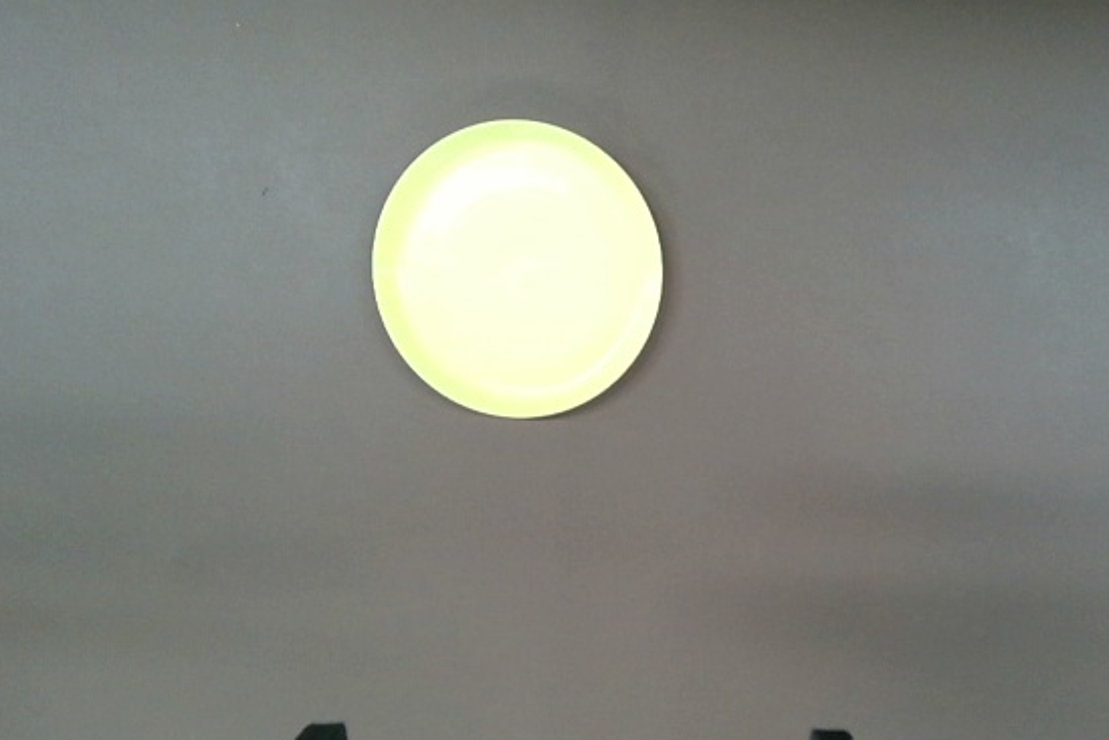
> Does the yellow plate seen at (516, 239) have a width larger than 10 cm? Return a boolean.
True
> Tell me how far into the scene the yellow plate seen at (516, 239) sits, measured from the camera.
It's roughly 50.7 cm from the lens.
